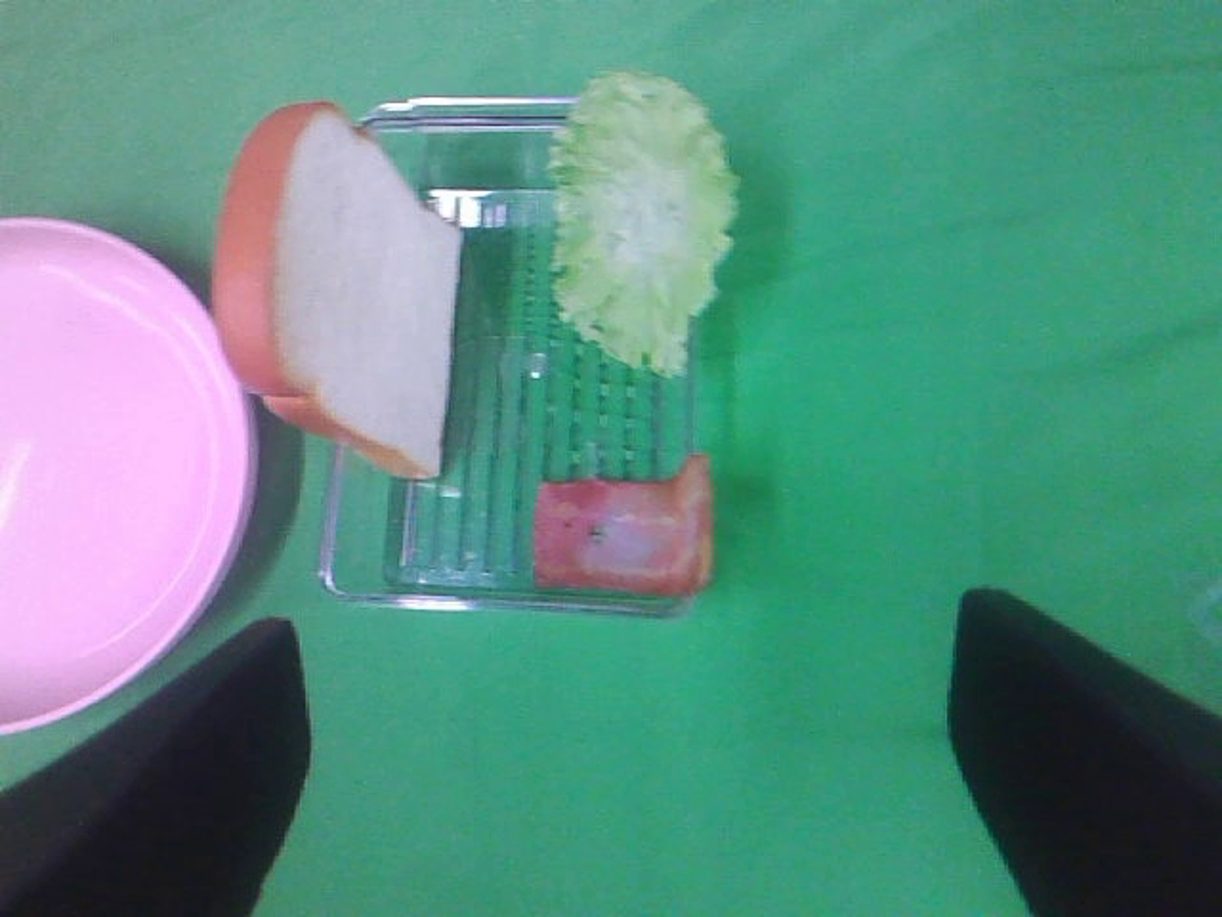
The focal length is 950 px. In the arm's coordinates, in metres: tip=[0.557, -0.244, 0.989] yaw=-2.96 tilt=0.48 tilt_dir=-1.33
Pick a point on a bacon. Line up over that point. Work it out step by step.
Bacon: pixel (634, 535)
Going straight down, the gripper lands at: (614, 580)
Error right in the picture ≈ 0.008 m
Error up in the picture ≈ 0.017 m
Picture right, in the arm's axes = (cos(yaw), sin(yaw)) = (cos(-2.96), sin(-2.96)) = (-0.984, -0.181)
Picture up, in the arm's axes = (-sin(yaw), cos(yaw)) = (0.181, -0.984)
Move = error right · picture right + error up · picture up = 0.008 · (-0.984, -0.181) + 0.017 · (0.181, -0.984) = (-0.005, -0.018) m
Goal = tip + move = (0.557, -0.244) + (-0.005, -0.018) = (0.552, -0.262) m
Length of the move = √((-0.005)² + (-0.018)²) = 0.019 m
Lined up before the move (within 0.02 m)? 0.019 < 0.02, so yes
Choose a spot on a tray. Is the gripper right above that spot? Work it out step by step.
Tray: pixel (545, 409)
Going straight down, the gripper lands at: (614, 580)
Error right in the picture ≈ -0.028 m
Error up in the picture ≈ 0.067 m
Picture right, in the arm's axes = (cos(yaw), sin(yaw)) = (cos(-2.96), sin(-2.96)) = (-0.984, -0.181)
Picture up, in the arm's axes = (-sin(yaw), cos(yaw)) = (0.181, -0.984)
Move = error right · picture right + error up · picture up = -0.028 · (-0.984, -0.181) + 0.067 · (0.181, -0.984) = (0.040, -0.061) m
Goal = tip + move = (0.557, -0.244) + (0.040, -0.061) = (0.597, -0.305) m
Length of the move = √(0.040² + (-0.061)²) = 0.073 m
Lined up (within 0.02 m)? 0.073 ≥ 0.02, so no
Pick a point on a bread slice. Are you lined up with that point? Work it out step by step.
Bread slice: pixel (333, 268)
Going straight down, the gripper lands at: (614, 580)
Error right in the picture ≈ -0.088 m
Error up in the picture ≈ 0.100 m
Picture right, in the arm's axes = (cos(yaw), sin(yaw)) = (cos(-2.96), sin(-2.96)) = (-0.984, -0.181)
Picture up, in the arm's axes = (-sin(yaw), cos(yaw)) = (0.181, -0.984)
Move = error right · picture right + error up · picture up = -0.088 · (-0.984, -0.181) + 0.100 · (0.181, -0.984) = (0.105, -0.082) m
Goal = tip + move = (0.557, -0.244) + (0.105, -0.082) = (0.662, -0.326) m
Length of the move = √(0.105² + (-0.082)²) = 0.133 m
Lined up (within 0.02 m)? 0.133 ≥ 0.02, so no
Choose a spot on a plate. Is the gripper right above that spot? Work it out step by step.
Plate: pixel (125, 411)
Going straight down, the gripper lands at: (614, 580)
Error right in the picture ≈ -0.201 m
Error up in the picture ≈ 0.066 m
Picture right, in the arm's axes = (cos(yaw), sin(yaw)) = (cos(-2.96), sin(-2.96)) = (-0.984, -0.181)
Picture up, in the arm's axes = (-sin(yaw), cos(yaw)) = (0.181, -0.984)
Move = error right · picture right + error up · picture up = -0.201 · (-0.984, -0.181) + 0.066 · (0.181, -0.984) = (0.210, -0.029) m
Goal = tip + move = (0.557, -0.244) + (0.210, -0.029) = (0.767, -0.273) m
Length of the move = √(0.210² + (-0.029)²) = 0.212 m
Lined up (within 0.02 m)? 0.212 ≥ 0.02, so no
